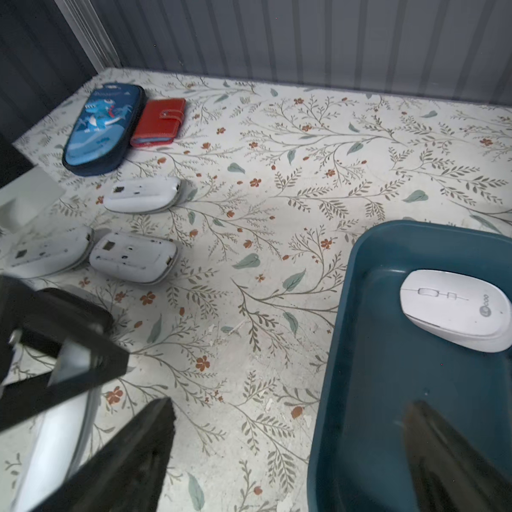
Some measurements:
To reach the storage box located at (448, 399), the hand has to go right.
For the fingertips to be even with the storage box located at (448, 399), the arm must advance 0.103 metres.
